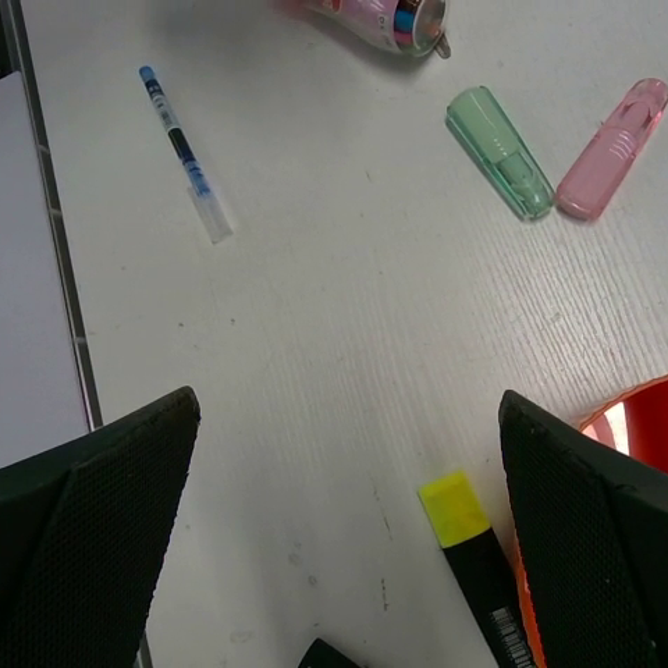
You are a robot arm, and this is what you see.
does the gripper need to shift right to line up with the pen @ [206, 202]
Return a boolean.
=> false
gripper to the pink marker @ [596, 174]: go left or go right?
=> right
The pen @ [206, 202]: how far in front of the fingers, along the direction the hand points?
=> 8.3 in
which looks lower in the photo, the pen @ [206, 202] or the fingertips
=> the fingertips
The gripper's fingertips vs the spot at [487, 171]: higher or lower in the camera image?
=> lower
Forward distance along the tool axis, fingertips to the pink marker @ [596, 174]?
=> 6.8 in
